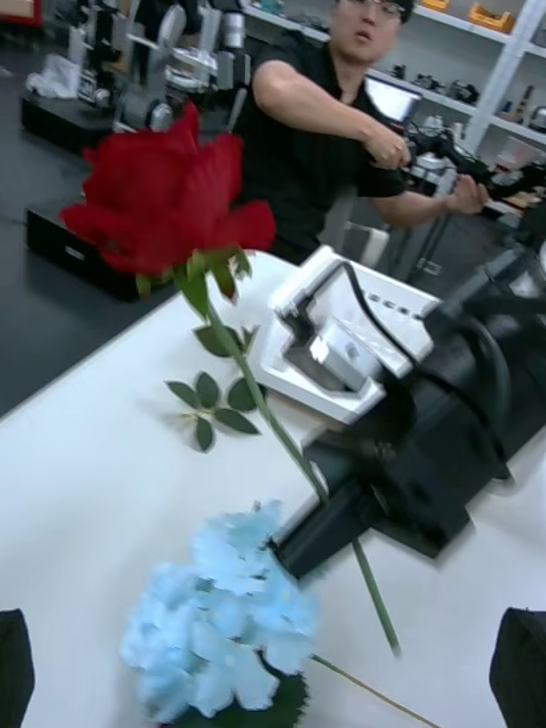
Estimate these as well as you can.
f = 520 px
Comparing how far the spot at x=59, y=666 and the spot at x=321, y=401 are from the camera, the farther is the spot at x=321, y=401.
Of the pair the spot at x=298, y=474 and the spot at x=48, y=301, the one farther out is the spot at x=48, y=301.
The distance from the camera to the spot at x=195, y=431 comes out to 58.4 cm.
